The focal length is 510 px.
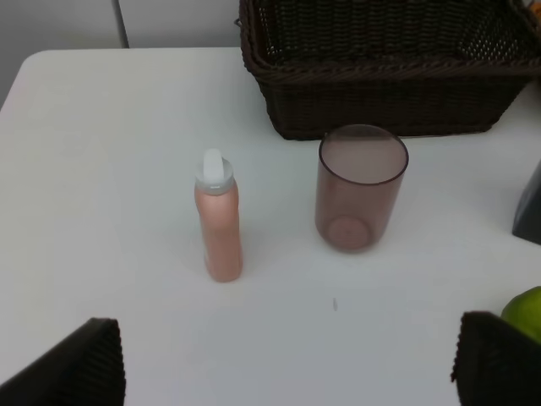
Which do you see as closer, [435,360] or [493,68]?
[435,360]

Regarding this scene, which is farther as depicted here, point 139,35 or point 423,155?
point 139,35

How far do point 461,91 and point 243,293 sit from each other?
11.08 inches

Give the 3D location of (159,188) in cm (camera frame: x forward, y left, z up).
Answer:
(51.1, 10.9, 1.2)

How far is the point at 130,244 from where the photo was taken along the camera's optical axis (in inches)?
18.37

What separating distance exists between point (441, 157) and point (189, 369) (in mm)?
330

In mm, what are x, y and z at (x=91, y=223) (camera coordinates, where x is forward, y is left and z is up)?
(482, 166, -22)

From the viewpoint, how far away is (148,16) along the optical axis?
656 millimetres

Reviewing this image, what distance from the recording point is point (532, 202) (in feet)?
1.458

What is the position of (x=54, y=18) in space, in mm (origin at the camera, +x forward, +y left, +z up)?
(654, 271, 230)

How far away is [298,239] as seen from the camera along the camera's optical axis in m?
0.469

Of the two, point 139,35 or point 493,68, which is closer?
point 493,68

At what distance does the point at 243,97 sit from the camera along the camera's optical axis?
60.5 centimetres

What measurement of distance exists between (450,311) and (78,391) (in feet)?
1.250

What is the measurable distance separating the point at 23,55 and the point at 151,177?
0.322 meters

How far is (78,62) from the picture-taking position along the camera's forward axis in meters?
0.650

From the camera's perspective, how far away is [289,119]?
0.524m

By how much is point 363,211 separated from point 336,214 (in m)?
0.024

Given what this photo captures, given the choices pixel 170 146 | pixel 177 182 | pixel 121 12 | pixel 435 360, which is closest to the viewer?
pixel 435 360

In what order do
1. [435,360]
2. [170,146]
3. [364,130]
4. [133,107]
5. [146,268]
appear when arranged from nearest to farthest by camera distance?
[435,360]
[364,130]
[146,268]
[170,146]
[133,107]

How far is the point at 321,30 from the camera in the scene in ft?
2.056

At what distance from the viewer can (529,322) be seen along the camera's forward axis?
0.359m

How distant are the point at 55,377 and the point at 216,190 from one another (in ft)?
0.948
